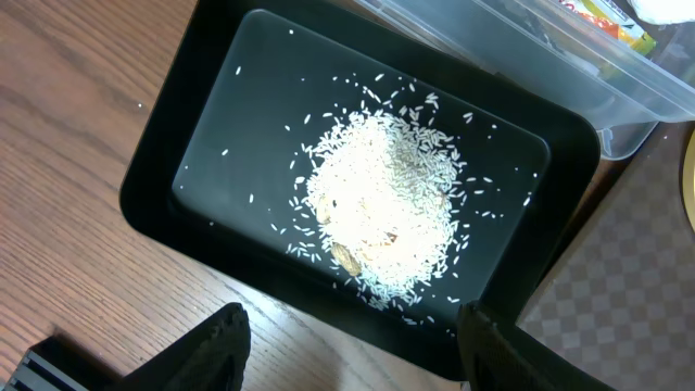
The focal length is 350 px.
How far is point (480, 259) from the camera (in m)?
0.261
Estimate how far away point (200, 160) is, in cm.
26.7
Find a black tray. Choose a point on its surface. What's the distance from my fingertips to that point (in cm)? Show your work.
Where the fingertips would meet: pixel (346, 321), depth ≈ 9.5 cm
Black tray: pixel (300, 42), depth ≈ 25.8 cm
Forward = object depth - fingertip depth = 25.8 - 9.5 = 16.3 cm
Right of the fingertips ≈ -3.6 cm
Down from the fingertips ≈ -14.6 cm
Distance = √(forward² + right² + down²) = √(16.3² + (-3.6)² + (-14.6)²) = 22.2 cm
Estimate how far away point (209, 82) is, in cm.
25.9
